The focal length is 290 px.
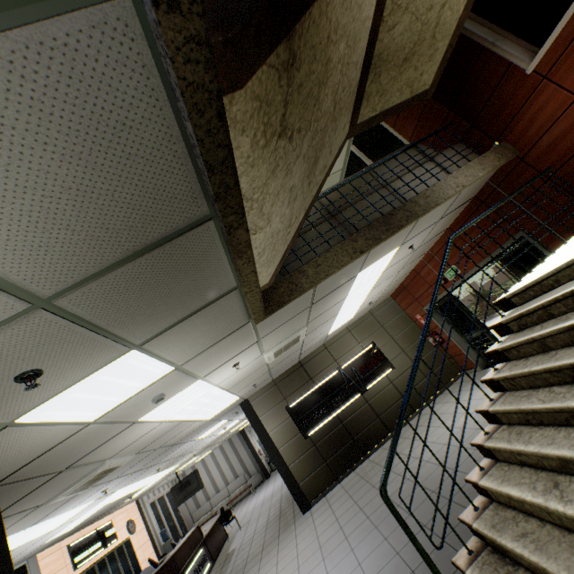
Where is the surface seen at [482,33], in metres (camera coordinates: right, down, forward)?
(2.90, -3.75, 4.25)

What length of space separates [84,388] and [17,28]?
2450 mm

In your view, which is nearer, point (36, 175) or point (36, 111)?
point (36, 111)

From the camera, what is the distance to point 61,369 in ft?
6.54

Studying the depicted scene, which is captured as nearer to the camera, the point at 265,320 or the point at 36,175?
the point at 36,175

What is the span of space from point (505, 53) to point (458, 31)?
806mm

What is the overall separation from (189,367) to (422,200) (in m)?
3.93

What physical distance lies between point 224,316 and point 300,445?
686cm

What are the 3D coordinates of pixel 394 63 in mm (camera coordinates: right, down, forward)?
(1532, -3198, 4102)

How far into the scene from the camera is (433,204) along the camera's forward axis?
4.14 m

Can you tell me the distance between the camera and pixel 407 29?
12.4ft

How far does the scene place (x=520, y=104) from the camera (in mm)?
4277

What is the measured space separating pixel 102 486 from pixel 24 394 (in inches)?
229

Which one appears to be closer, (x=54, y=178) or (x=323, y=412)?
(x=54, y=178)

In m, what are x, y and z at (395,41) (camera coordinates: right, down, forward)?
(1.43, -3.26, 3.81)

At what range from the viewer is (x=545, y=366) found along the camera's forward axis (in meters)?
2.42

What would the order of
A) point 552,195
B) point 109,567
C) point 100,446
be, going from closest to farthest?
1. point 100,446
2. point 552,195
3. point 109,567

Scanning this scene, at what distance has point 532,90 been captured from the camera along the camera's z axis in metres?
4.08

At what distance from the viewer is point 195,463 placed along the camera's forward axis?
18.1 m

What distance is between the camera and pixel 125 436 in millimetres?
4168

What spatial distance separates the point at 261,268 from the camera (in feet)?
10.1

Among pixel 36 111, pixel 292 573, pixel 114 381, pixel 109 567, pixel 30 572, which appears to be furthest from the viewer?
pixel 109 567

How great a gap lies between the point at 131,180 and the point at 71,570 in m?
13.1
